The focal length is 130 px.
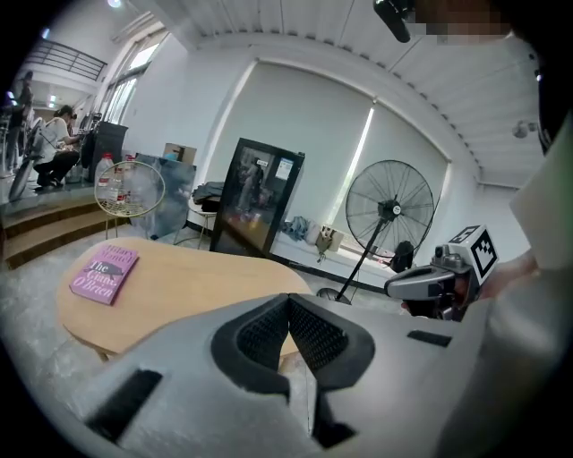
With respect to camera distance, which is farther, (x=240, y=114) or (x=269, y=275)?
(x=240, y=114)

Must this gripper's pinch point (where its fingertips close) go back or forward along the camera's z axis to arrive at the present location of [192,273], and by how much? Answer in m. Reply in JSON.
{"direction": "forward", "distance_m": 0.342}

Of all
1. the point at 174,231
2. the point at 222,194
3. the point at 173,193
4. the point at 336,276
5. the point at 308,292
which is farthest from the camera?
the point at 336,276

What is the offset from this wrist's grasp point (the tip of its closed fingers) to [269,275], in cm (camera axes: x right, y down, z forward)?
(-8.8, 18.3, 52.8)

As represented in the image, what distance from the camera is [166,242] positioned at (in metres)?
1.153

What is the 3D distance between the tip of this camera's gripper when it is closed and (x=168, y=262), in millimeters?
585

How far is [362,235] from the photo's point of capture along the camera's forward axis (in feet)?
3.546

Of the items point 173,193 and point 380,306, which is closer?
point 173,193

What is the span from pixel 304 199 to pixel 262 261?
117.3 centimetres

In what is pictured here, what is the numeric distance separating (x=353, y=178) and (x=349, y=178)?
0.052 meters

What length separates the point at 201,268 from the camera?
496 mm

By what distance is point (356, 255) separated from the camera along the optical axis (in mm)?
1808

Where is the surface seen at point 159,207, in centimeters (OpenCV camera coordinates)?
(-124.2, -18.9, 104.4)

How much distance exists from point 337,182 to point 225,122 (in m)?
1.700

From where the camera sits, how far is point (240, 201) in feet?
2.428

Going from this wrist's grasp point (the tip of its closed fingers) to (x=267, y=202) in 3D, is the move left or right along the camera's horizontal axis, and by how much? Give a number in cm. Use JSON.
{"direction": "left", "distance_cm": 10.6}

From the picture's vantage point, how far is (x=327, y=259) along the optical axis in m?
1.609

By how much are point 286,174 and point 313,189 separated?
1.064 m

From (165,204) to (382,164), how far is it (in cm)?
204.0

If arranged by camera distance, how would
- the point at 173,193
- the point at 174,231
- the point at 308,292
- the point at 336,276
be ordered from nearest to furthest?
the point at 308,292, the point at 173,193, the point at 174,231, the point at 336,276

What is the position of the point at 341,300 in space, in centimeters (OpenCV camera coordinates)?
(60.2, 78.7, 128.3)

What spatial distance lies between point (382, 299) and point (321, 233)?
138.3 centimetres

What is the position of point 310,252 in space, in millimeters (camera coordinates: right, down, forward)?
(298, 310, 1590)

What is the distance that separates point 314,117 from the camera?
4.652 ft

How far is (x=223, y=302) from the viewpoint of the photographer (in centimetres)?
39.7

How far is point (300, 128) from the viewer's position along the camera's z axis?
57.63 inches

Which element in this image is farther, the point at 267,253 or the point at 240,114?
the point at 240,114
